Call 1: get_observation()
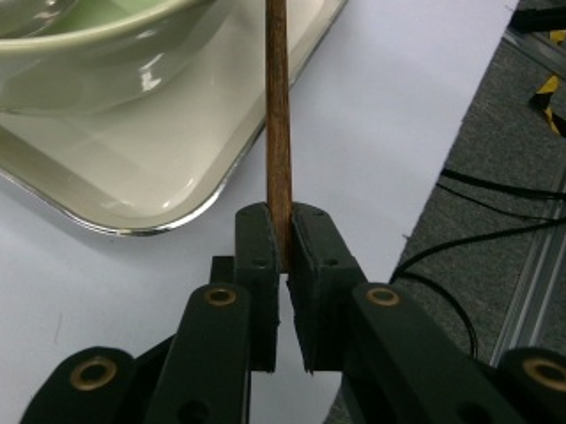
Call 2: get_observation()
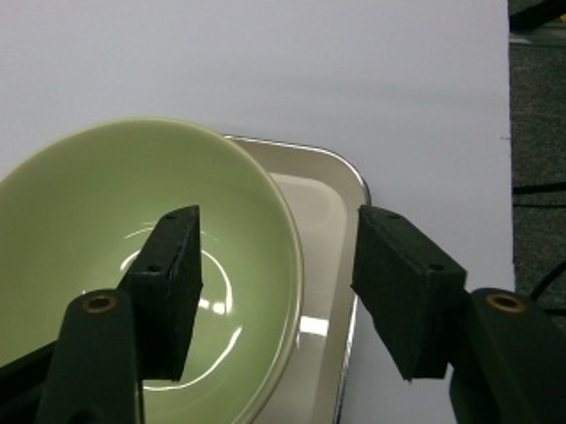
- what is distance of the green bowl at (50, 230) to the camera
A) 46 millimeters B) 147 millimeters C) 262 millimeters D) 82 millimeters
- B
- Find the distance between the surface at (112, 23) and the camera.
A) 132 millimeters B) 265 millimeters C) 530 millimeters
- B
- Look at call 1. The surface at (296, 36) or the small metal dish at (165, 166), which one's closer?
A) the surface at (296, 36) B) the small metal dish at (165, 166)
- B
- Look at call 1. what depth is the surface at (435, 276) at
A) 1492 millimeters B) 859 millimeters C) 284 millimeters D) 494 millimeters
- B
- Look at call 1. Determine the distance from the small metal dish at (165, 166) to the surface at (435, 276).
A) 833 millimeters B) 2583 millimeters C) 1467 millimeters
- A
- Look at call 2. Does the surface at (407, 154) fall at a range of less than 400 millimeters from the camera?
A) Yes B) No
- A
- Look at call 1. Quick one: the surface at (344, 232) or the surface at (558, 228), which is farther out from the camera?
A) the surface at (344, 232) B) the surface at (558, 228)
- B
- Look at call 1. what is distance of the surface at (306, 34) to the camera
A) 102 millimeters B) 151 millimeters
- B
